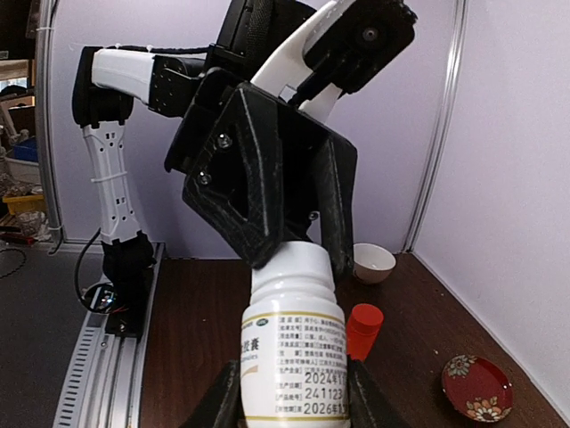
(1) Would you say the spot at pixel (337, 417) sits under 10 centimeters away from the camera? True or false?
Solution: True.
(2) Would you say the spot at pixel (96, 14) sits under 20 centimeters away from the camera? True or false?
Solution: False.
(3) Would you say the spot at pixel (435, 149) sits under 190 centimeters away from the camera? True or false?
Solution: True.
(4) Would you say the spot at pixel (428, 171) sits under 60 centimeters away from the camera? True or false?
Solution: False.
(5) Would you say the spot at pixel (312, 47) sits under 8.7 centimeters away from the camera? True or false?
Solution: False.
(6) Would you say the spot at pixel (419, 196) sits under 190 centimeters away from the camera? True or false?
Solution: True.
